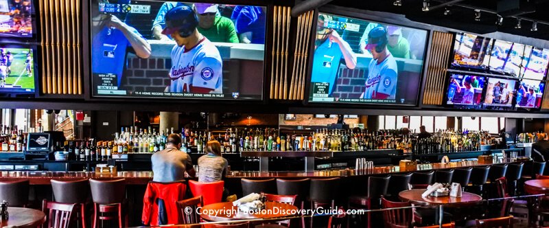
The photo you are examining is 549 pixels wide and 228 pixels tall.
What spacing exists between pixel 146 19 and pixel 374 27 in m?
3.80

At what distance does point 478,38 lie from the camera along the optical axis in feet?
32.2

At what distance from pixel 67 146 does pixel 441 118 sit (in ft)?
39.3

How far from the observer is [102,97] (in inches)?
277

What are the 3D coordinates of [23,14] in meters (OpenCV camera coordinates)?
(-3.54, -1.40, 6.68)

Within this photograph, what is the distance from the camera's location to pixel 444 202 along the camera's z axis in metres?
5.18

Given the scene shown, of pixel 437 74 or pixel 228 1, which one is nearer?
pixel 228 1

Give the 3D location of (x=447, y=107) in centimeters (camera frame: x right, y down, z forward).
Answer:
(352, -13, 966)

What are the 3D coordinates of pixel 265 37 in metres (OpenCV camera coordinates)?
(-0.14, -1.18, 7.29)

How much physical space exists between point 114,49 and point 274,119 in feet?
23.7

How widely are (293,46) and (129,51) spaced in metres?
2.51

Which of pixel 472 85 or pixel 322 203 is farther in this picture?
pixel 472 85

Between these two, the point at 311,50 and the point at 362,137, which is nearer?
the point at 311,50

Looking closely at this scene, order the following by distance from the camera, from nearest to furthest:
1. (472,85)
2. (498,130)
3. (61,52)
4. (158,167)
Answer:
(158,167) → (61,52) → (472,85) → (498,130)

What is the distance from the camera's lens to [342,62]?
8016mm

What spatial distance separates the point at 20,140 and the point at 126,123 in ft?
14.7

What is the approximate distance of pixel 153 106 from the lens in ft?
23.8

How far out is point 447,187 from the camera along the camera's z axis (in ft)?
18.7

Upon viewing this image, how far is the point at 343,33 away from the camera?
788cm

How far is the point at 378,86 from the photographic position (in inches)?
334

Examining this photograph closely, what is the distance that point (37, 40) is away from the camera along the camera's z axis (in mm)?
6832

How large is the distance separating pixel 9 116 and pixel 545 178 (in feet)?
43.7

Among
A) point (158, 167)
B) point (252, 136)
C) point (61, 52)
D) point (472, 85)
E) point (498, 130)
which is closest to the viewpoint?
point (158, 167)
